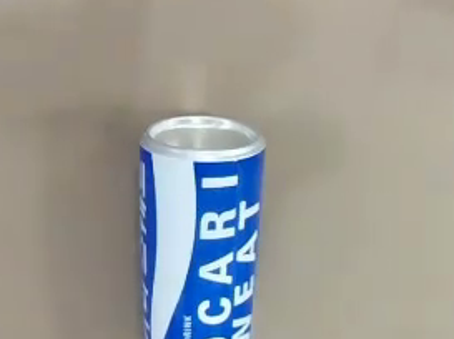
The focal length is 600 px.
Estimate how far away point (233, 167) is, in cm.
22.8
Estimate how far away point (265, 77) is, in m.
0.26
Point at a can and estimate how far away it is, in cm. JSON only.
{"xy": [200, 160], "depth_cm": 22.3}
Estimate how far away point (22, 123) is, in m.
0.25
